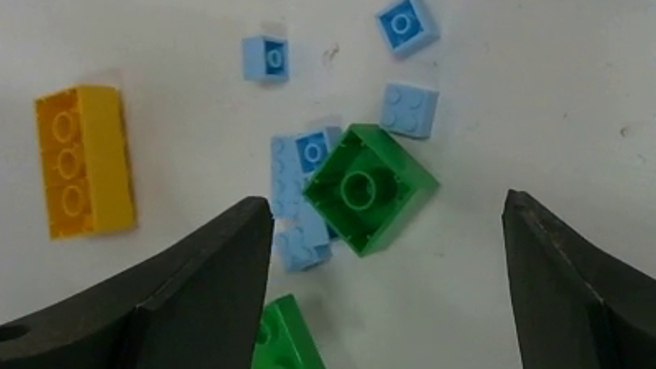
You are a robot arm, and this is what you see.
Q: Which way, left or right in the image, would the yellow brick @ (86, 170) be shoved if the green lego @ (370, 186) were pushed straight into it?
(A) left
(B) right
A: A
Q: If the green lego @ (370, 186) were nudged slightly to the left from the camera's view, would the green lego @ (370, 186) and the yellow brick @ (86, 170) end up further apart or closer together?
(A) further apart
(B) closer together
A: B
